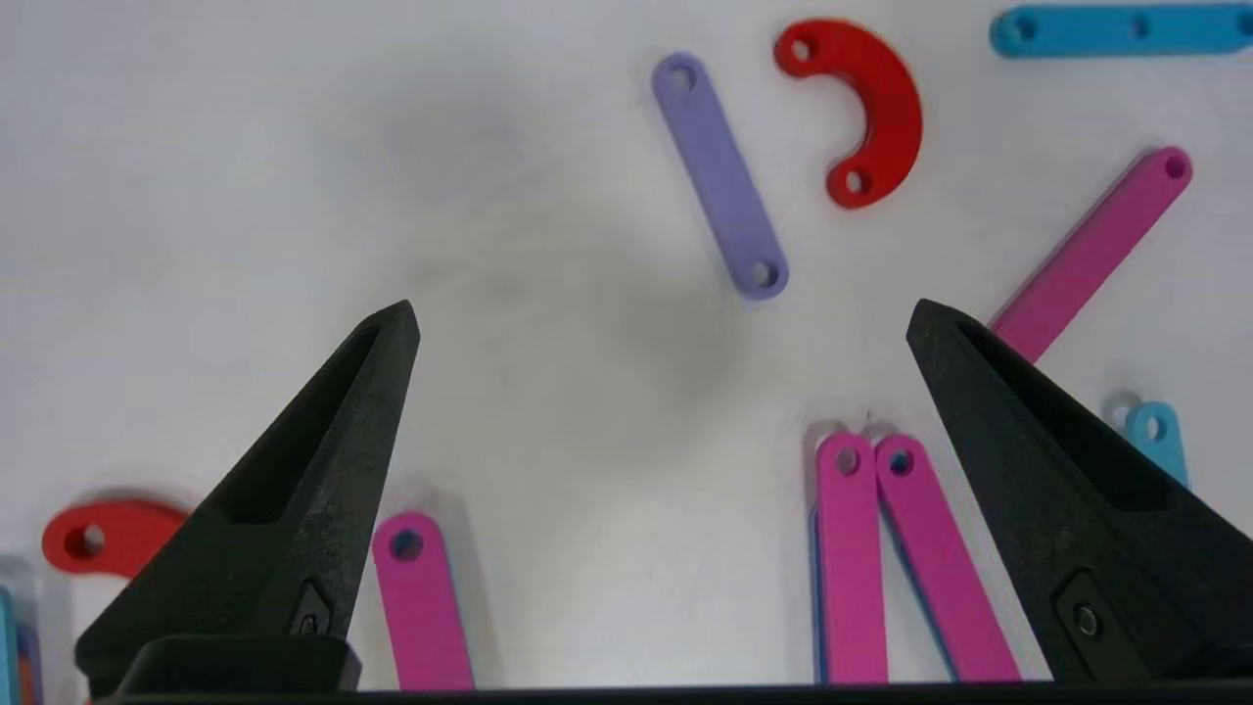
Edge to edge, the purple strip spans nineteen millimetres.
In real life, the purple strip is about eighty-eight millimetres long.
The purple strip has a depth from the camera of two hundred twelve millimetres.
